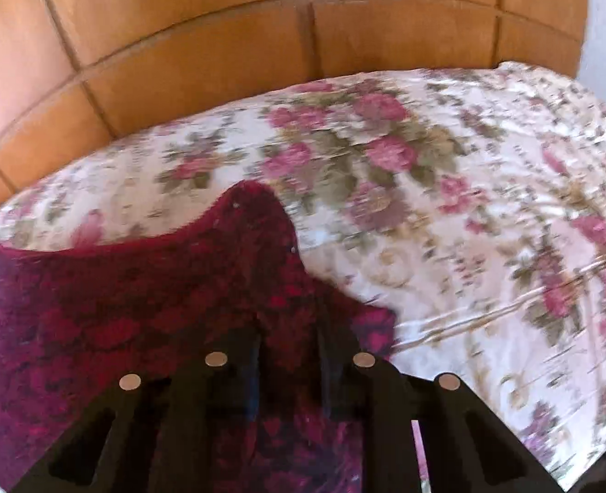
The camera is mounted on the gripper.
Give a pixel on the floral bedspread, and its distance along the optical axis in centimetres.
x=493, y=228, 21 cm

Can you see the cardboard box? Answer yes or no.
no

